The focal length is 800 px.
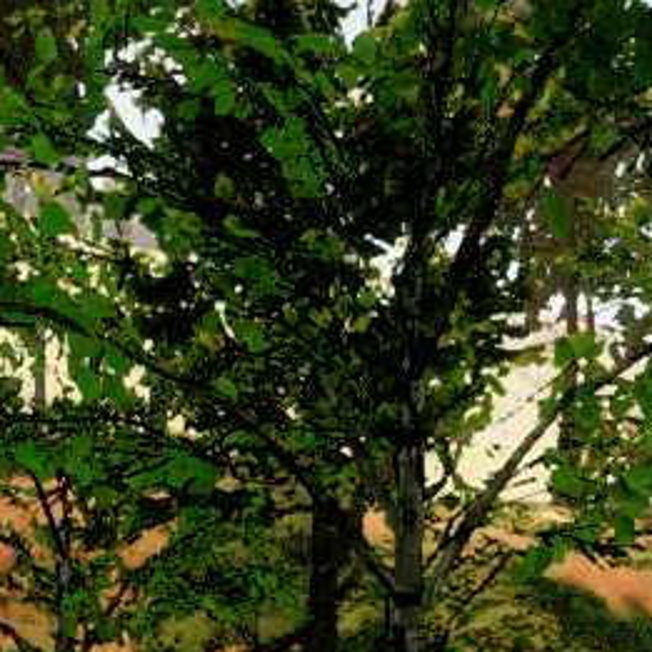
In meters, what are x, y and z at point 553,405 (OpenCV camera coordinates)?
(1.36, 0.50, 4.62)

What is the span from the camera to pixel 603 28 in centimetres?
360

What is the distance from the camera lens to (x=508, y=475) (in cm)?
473

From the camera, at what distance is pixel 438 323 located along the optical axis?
15.0 ft

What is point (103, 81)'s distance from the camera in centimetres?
654

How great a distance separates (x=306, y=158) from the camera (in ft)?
12.2

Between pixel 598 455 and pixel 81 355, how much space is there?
12.5ft

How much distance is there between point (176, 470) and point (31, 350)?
1.17m

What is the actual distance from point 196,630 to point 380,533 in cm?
556

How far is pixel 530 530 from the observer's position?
22023mm

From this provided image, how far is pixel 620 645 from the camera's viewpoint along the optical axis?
1563 centimetres

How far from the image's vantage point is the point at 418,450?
462cm

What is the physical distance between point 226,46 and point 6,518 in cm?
1044

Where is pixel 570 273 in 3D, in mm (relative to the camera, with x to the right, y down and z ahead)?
(11215, -2044, 36374)

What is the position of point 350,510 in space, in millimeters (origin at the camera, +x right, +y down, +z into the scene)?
(608, 4244, 17429)

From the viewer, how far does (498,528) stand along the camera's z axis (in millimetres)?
21839
